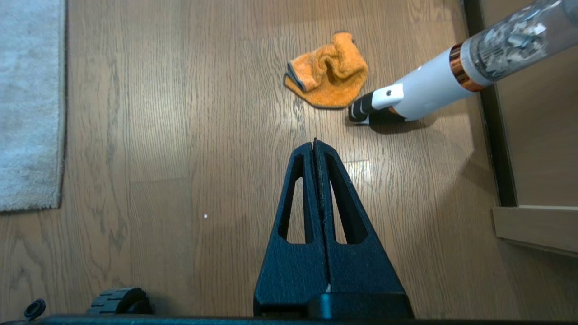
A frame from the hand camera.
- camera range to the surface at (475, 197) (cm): 59
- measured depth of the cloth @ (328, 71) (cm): 62
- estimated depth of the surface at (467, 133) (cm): 61
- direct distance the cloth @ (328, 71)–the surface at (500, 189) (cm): 43
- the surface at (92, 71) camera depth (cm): 65
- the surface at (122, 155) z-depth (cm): 62
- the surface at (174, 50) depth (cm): 65
